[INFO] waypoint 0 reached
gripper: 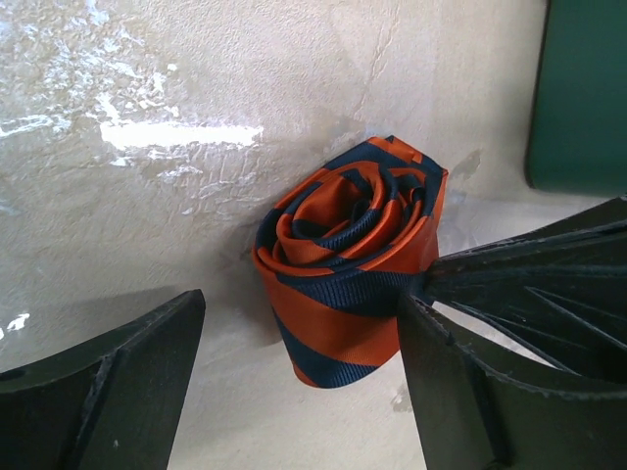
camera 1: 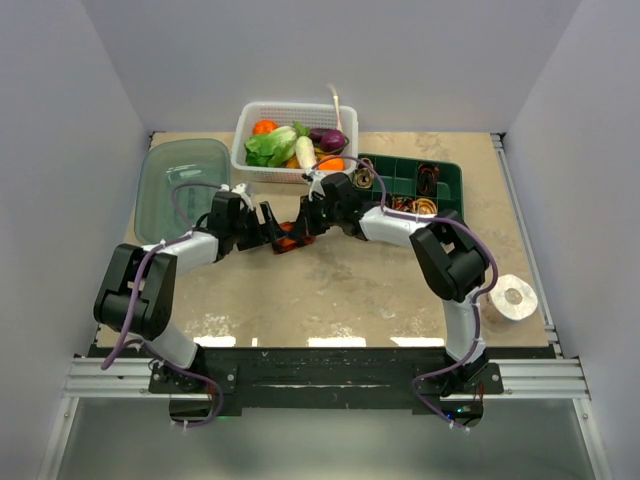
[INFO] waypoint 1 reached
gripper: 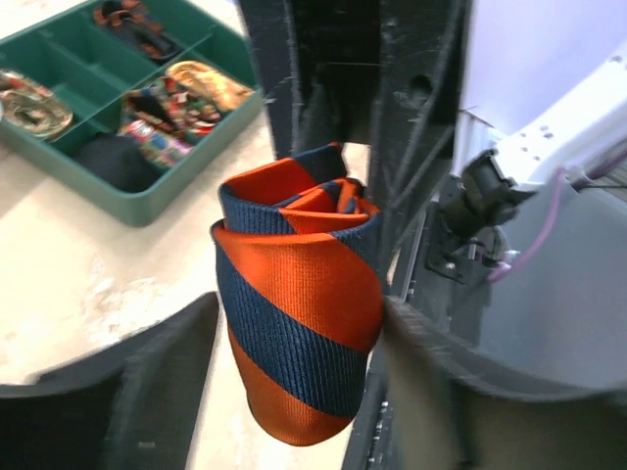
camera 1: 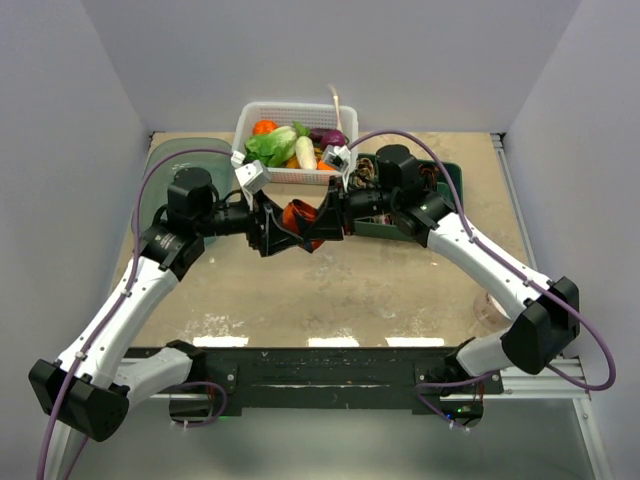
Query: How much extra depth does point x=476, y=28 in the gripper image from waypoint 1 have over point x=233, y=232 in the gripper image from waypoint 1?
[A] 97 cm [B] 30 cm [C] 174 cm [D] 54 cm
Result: [D]
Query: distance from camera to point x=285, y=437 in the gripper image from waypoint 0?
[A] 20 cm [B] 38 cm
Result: [A]
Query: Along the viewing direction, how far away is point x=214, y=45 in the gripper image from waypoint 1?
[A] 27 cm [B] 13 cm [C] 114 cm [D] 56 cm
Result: [D]
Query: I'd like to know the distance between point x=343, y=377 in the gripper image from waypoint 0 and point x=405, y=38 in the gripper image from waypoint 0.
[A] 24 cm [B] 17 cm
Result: [B]
